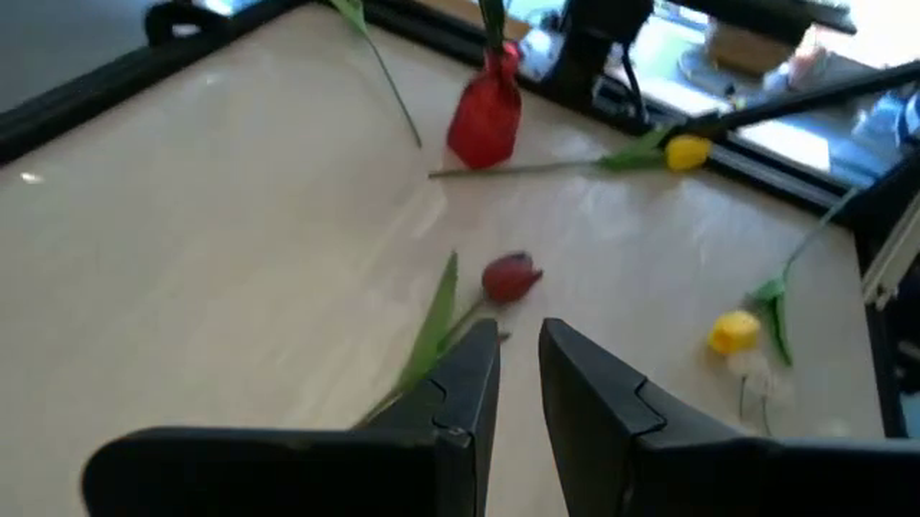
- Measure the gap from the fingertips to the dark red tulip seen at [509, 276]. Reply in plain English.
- The distance separating the dark red tulip seen at [509, 276] from the fingertips is 25.8 centimeters.
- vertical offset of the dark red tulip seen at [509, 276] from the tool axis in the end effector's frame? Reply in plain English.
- The gripper's vertical error to the dark red tulip seen at [509, 276], expressed in its own frame, is 7.9 centimeters down.
